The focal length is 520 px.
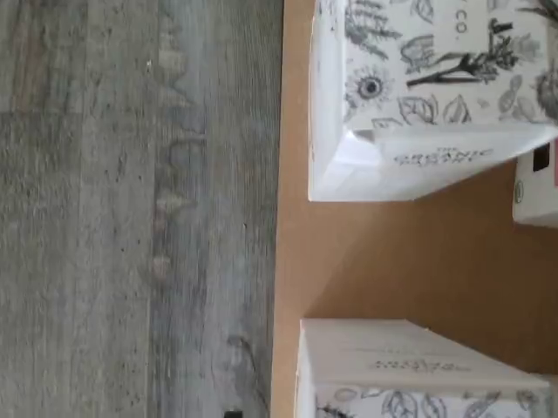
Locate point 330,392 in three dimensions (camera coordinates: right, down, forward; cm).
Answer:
(1.2, 4.5, 13.8)

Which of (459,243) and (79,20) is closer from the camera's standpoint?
(459,243)

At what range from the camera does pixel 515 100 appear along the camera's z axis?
141 mm

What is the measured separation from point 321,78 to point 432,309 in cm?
17.5

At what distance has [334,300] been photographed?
0.324 m

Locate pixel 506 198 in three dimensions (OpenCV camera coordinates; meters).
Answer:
(0.136, -0.013, 0.327)

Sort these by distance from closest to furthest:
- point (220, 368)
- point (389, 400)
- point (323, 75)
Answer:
point (389, 400)
point (323, 75)
point (220, 368)

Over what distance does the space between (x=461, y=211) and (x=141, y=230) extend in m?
0.227

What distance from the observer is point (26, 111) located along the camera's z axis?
0.397 metres

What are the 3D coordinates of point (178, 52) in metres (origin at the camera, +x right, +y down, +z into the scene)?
(-0.083, -0.127, 0.405)

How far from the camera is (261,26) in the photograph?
0.408 m

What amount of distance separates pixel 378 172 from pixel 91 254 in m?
0.269

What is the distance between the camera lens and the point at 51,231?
39.0 cm

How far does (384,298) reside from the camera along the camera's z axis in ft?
1.062

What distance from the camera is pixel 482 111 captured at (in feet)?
0.463

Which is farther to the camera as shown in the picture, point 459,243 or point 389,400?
point 459,243

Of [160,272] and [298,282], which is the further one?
[160,272]

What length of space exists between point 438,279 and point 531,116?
0.197 meters

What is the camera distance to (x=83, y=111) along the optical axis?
0.398 meters

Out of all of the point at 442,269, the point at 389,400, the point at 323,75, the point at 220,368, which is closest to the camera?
the point at 389,400

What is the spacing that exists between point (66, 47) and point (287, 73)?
7.22 inches

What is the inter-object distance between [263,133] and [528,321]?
0.223m

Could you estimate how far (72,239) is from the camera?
39.0 cm
